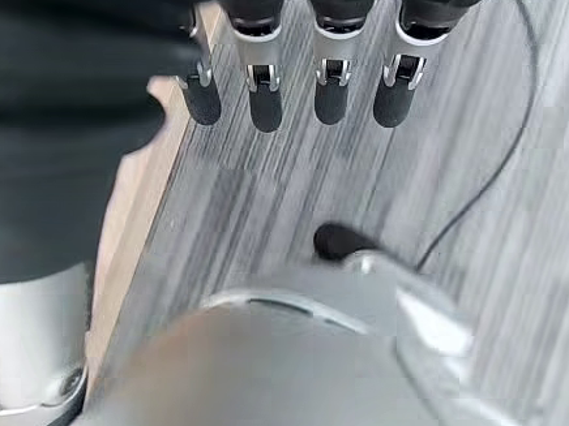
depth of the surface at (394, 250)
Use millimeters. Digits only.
613
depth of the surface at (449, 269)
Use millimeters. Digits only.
596
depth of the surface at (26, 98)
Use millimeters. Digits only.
47
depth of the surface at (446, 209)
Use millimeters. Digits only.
608
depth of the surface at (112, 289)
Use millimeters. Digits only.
638
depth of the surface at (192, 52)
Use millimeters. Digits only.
67
